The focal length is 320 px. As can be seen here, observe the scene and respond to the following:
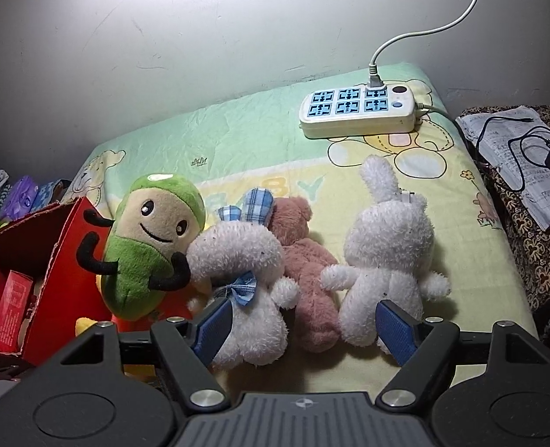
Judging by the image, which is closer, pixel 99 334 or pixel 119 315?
pixel 99 334

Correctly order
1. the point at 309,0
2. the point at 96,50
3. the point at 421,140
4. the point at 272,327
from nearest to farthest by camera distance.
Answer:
the point at 272,327
the point at 421,140
the point at 309,0
the point at 96,50

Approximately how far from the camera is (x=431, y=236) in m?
0.25

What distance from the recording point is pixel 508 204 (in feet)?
1.42

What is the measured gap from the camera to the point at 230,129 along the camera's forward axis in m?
0.56

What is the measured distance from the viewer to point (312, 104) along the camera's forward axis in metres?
0.47

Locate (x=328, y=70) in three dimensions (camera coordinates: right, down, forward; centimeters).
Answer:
(9.8, -29.8, 58.1)

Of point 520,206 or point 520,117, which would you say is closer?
point 520,206

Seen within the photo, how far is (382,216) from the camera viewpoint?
247 millimetres

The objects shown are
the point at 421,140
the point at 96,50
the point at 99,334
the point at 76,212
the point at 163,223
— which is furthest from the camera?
the point at 96,50

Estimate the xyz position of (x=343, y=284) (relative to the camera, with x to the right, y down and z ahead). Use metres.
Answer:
(0.056, 0.050, 0.261)

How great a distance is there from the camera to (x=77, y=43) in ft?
1.75

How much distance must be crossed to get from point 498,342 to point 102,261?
24.3 cm

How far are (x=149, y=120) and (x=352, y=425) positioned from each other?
0.76 m

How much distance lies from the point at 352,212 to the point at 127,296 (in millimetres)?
248

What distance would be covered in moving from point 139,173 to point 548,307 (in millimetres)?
707

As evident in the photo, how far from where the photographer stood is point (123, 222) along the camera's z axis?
0.24 m

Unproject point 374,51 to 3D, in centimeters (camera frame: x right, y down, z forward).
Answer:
(18.2, -32.9, 53.9)

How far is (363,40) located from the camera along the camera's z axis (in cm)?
52.6

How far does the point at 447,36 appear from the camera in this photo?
0.49m

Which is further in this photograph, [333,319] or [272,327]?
[333,319]

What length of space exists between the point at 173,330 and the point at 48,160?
38.27 inches

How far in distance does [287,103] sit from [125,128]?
1.348 ft
